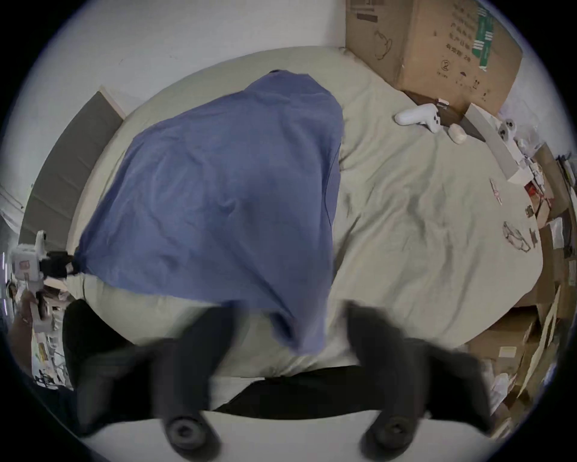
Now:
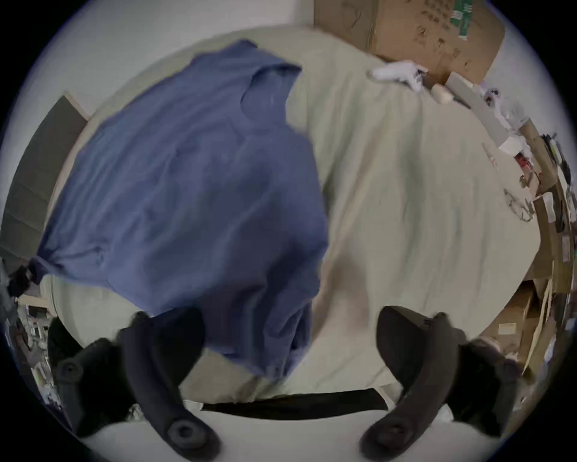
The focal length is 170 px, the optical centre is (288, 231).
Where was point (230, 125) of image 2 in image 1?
[286, 184]
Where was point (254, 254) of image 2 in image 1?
[304, 272]
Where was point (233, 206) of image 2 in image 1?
[291, 243]
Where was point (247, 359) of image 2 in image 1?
[294, 339]
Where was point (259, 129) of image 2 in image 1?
[305, 190]
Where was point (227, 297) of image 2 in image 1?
[286, 298]
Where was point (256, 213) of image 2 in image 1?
[305, 247]
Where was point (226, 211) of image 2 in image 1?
[286, 245]
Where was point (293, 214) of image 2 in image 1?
[327, 249]
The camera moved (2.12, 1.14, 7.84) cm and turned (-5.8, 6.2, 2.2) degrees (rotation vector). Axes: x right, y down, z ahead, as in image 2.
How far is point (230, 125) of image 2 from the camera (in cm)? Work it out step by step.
Same point in image 1: (286, 184)
Lens distortion: too large to triangulate
Depth by eye: about 12.3 cm
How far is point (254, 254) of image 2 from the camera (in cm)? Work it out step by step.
Same point in image 1: (304, 272)
Lens distortion: small
Corrected for the turn = (304, 272) rotated by (5.8, -6.2, -2.2) degrees = (287, 254)
Disparity in x = 287 - 254 = 33 px
Pixels from centre = 287 - 288 = -1 px
Depth = (focal length * move right - pixels from centre * move ahead) / disparity = (170 * 2.12 - (-1) * 7.84) / 33 = (360.4 - (-7.84)) / 33 = 368.24 / 33 = 11.2 cm
